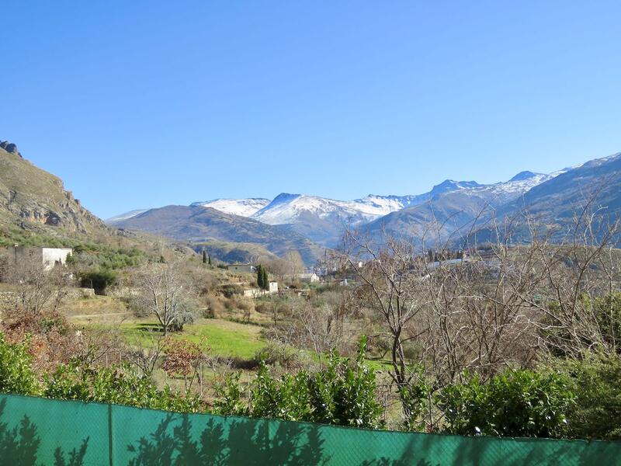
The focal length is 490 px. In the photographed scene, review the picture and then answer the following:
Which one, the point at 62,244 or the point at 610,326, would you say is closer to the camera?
the point at 610,326

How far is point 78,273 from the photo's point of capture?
44.2 meters

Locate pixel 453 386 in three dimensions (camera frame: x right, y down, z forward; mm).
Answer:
(1445, 1547, 4965)

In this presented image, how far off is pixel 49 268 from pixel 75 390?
40846mm

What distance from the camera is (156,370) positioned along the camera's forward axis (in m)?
16.6

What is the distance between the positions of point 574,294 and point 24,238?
60.6m

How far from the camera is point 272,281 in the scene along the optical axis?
63.7m

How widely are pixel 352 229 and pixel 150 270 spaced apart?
3480 cm

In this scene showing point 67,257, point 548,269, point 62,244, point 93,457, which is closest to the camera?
point 93,457

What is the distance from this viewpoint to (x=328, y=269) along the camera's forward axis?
970 cm

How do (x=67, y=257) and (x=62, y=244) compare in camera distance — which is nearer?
(x=67, y=257)

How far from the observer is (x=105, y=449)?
5.37m

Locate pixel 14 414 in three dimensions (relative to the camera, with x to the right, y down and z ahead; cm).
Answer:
(-362, 222, 602)

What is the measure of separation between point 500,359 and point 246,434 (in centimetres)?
461

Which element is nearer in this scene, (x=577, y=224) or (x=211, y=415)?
(x=211, y=415)

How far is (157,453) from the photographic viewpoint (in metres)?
5.09

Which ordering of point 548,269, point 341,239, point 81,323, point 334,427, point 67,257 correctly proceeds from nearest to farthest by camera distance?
point 334,427, point 548,269, point 341,239, point 81,323, point 67,257

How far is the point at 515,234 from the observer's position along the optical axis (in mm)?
9695

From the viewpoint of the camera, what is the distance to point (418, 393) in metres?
5.31

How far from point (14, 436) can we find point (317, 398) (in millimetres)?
3756

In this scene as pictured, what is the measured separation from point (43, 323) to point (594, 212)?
1647 cm

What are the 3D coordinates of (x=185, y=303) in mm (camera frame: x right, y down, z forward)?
(-8716, 4884, 34219)

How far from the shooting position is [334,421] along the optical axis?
524 cm
